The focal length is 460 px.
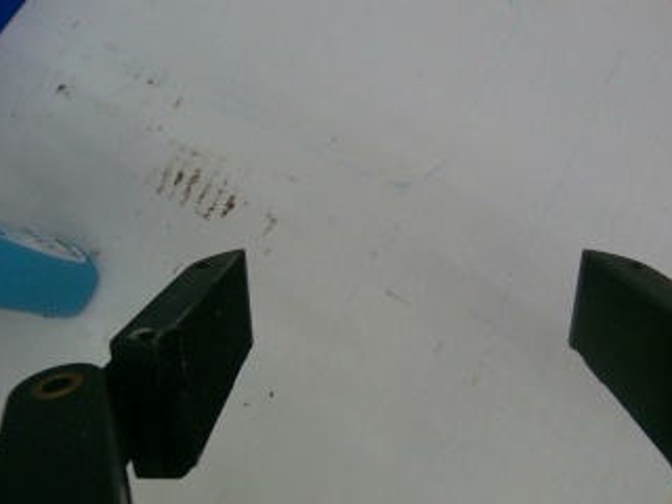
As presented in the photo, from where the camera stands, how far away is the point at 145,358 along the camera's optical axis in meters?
0.068

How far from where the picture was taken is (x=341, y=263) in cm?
29.2

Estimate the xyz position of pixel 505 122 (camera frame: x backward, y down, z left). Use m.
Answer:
(-0.291, -0.085, -0.111)

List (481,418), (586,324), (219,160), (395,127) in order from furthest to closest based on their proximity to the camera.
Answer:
(219,160), (395,127), (481,418), (586,324)

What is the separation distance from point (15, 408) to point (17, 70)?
1.392 feet

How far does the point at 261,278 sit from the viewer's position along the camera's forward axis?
30.2 centimetres

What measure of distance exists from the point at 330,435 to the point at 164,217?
18.5 cm

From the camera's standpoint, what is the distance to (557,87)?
0.948ft

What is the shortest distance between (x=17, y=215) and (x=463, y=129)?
328 millimetres

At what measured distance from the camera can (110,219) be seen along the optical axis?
1.101 feet

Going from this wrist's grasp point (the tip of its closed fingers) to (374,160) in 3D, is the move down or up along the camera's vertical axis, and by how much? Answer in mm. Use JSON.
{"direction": "up", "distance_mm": 67}

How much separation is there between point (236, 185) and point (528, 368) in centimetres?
22.1

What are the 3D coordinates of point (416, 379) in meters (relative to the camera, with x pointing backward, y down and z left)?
(-0.266, 0.075, -0.048)

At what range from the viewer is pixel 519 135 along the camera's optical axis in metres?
0.287

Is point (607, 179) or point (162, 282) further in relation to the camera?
point (162, 282)

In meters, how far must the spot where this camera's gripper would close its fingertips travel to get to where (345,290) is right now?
0.178

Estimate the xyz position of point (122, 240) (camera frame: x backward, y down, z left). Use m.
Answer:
(-0.329, -0.008, 0.148)

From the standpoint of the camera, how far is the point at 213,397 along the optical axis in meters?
0.083

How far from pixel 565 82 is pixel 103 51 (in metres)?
0.348

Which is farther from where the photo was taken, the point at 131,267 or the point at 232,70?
the point at 232,70

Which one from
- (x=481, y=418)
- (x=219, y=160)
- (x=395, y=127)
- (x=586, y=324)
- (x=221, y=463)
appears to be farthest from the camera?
(x=219, y=160)

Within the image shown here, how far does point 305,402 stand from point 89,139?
25.5cm

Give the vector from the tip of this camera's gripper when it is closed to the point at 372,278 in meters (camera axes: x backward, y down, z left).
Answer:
(-0.174, 0.010, -0.006)

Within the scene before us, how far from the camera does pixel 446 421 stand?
10.14 inches

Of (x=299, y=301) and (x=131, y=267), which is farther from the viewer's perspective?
(x=131, y=267)

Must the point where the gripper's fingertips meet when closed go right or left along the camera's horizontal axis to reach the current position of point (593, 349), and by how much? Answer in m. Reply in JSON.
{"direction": "right", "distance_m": 0.037}

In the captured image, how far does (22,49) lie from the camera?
0.391 meters
